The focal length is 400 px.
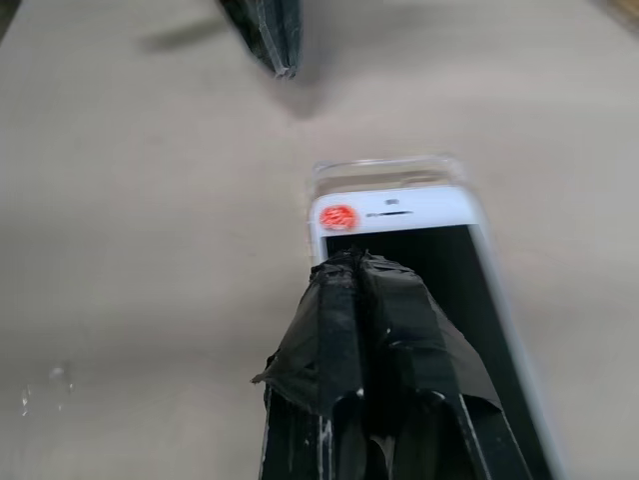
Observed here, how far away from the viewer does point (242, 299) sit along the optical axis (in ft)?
0.410

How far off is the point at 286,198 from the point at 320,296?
7.6 centimetres

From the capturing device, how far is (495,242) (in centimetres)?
13.6

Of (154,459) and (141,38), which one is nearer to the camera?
(154,459)

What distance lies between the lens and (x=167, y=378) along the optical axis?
11.4 centimetres

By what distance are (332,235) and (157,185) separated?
0.222 ft

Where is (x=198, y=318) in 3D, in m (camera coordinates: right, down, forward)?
(-0.036, 0.024, 0.122)

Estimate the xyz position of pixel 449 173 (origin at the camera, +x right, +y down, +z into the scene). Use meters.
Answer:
(0.051, -0.025, 0.149)

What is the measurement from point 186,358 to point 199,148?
0.080 m

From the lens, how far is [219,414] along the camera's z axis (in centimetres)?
10.9

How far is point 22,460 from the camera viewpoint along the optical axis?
0.104 m

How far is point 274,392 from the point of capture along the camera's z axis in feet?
0.196

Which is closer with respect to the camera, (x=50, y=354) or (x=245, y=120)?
(x=50, y=354)

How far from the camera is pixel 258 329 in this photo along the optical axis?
0.120 metres

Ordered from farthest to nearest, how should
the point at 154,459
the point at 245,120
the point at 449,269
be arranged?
the point at 245,120 → the point at 449,269 → the point at 154,459

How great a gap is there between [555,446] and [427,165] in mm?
98

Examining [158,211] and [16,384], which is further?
[158,211]

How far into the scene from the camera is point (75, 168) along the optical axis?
148mm

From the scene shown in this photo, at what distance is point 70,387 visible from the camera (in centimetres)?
11.2

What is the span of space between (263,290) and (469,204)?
0.080 metres

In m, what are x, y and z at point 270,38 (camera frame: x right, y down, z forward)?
(-0.016, -0.071, 0.139)

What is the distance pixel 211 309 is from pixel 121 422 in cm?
3.9

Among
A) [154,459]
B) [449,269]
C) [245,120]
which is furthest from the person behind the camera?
[245,120]
